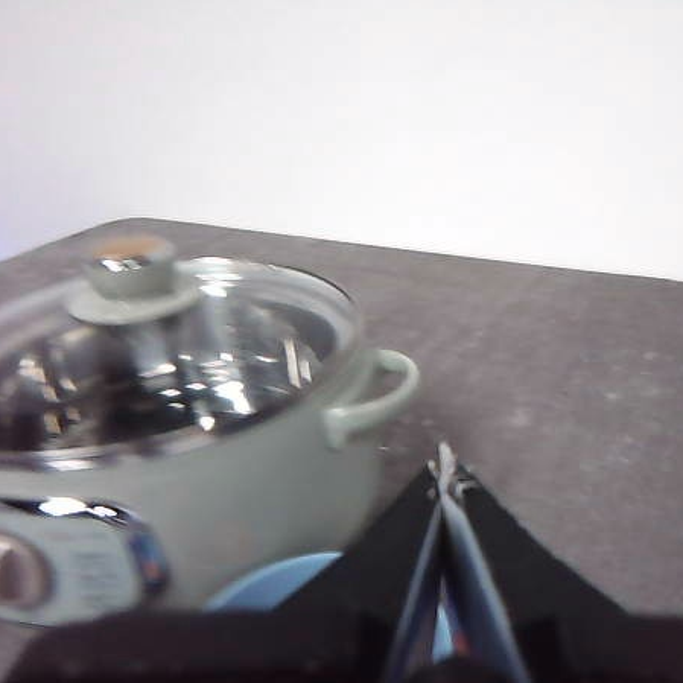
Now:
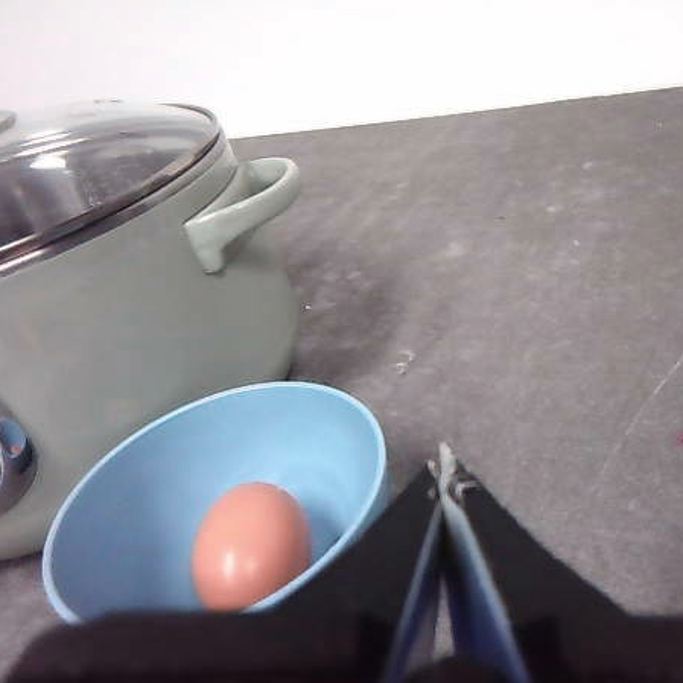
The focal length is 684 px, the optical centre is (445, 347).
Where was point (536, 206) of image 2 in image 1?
[597, 389]
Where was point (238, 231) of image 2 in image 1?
[364, 426]
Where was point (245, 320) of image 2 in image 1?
[346, 484]
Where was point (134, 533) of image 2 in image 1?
hidden
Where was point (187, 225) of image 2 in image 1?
[323, 412]
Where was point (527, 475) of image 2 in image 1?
hidden
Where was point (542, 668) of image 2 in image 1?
on the gripper
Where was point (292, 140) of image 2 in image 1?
[386, 255]
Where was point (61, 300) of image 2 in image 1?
[223, 468]
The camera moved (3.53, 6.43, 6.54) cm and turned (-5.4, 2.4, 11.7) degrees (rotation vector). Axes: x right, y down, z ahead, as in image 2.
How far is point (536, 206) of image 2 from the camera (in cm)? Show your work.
In image 1: (597, 389)
Lens distortion: small
Corrected for the turn = (597, 389) rotated by (5.4, -2.4, -11.7) degrees = (566, 296)
Shift in y = 296 − 206 = 90 px
Pixels from centre = 296 − 347 = -51 px
Depth = (focal length × move down − pixels from centre × move ahead) ÷ shift = (684 × 6.43 − (-51) × 6.54) ÷ 90 = (4398.12 − (-333.54)) ÷ 90 = 4731.66 ÷ 90 = 52.6 cm
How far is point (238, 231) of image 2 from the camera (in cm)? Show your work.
In image 1: (364, 426)
Lens distortion: small
Corrected for the turn = (364, 426) rotated by (5.4, -2.4, -11.7) degrees = (347, 380)
Shift in y = 380 − 231 = 149 px
Pixels from centre = 380 − 347 = 33 px
Depth = (focal length × move down − pixels from centre × move ahead) ÷ shift = (684 × 6.43 − 33 × 6.54) ÷ 149 = (4398.12 − 215.82) ÷ 149 = 4182.3 ÷ 149 = 28.1 cm
